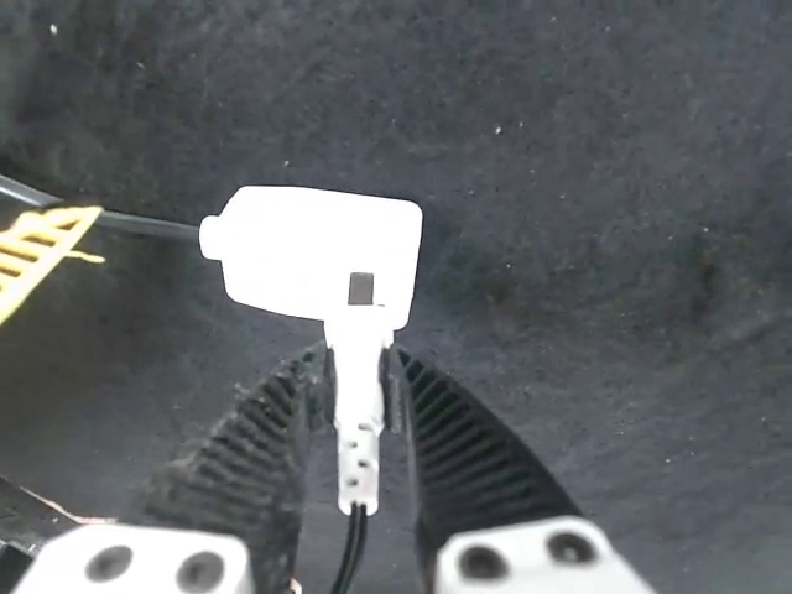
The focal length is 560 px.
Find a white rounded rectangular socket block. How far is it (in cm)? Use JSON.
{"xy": [290, 246], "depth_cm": 13.7}
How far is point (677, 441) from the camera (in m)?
0.181
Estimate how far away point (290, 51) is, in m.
0.125
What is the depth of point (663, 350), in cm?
16.2
